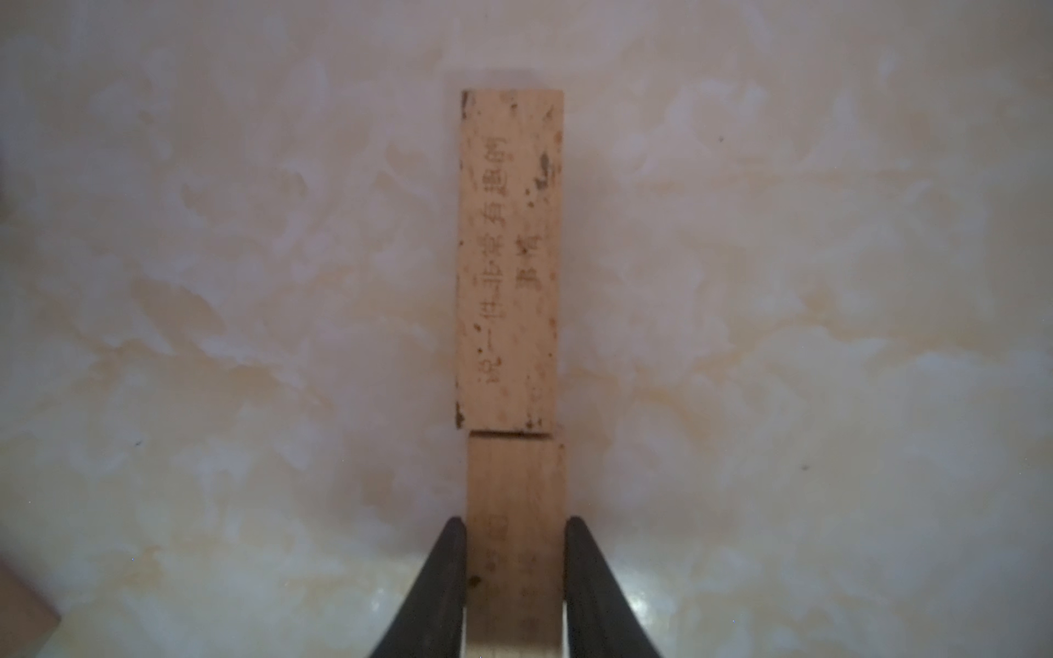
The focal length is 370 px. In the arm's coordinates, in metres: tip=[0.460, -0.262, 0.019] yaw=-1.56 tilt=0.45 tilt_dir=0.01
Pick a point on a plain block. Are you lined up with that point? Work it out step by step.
Plain block: at (515, 478)
Where the gripper would land: (516, 534)
Error right in the picture: about 0.000 m
Error up in the picture: about 0.018 m
Picture right, in the arm's axes = (cos(yaw), sin(yaw)) = (cos(-1.56), sin(-1.56)) = (0.011, -1.000)
Picture up, in the arm's axes = (-sin(yaw), cos(yaw)) = (1.000, 0.011)
Move = error right * picture right + error up * picture up = 0.000 * (0.011, -1.000) + 0.018 * (1.000, 0.011) = (0.018, 0.000) m
New position = tip + move = (0.460, -0.262) + (0.018, 0.000) = (0.478, -0.262) m
Distance to move = sqrt(0.018^2 + 0.000^2) = 0.018 m
Lined up (within 0.02 m)? 0.018 < 0.02, so yes
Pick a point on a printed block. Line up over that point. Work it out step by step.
Printed block: at (510, 256)
Where the gripper would land: (516, 534)
Error right in the picture: about -0.001 m
Error up in the picture: about 0.065 m
Picture right, in the arm's axes = (cos(yaw), sin(yaw)) = (cos(-1.56), sin(-1.56)) = (0.011, -1.000)
Picture up, in the arm's axes = (-sin(yaw), cos(yaw)) = (1.000, 0.011)
Move = error right * picture right + error up * picture up = -0.001 * (0.011, -1.000) + 0.065 * (1.000, 0.011) = (0.065, 0.002) m
New position = tip + move = (0.460, -0.262) + (0.065, 0.002) = (0.525, -0.260) m
Distance to move = sqrt(0.065^2 + 0.002^2) = 0.065 m
Lined up already (within 0.02 m)? 0.065 >= 0.02, so no
